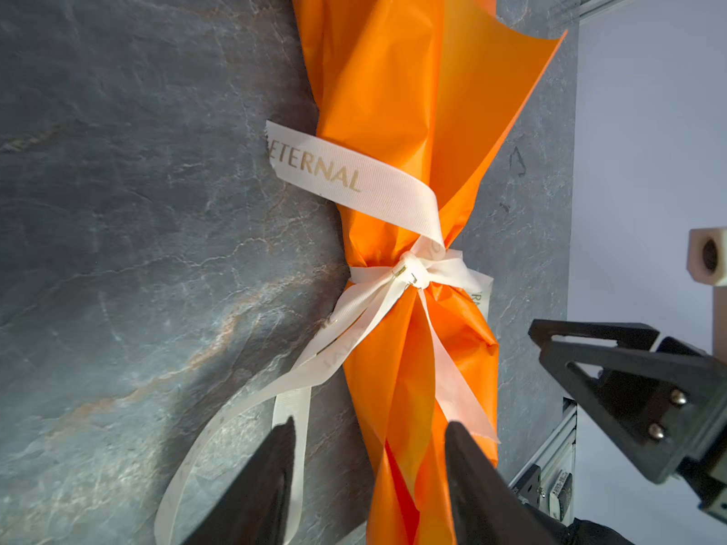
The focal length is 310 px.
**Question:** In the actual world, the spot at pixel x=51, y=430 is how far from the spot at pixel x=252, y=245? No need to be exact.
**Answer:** 110mm

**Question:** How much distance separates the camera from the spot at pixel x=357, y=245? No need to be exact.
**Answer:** Roughly 184mm from the viewpoint.

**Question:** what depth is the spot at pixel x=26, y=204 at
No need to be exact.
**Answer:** About 117mm from the camera.

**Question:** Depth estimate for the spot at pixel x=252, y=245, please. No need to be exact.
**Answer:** Somewhere near 174mm.

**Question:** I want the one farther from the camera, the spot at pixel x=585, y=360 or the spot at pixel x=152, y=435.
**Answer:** The farther one is the spot at pixel x=585, y=360.

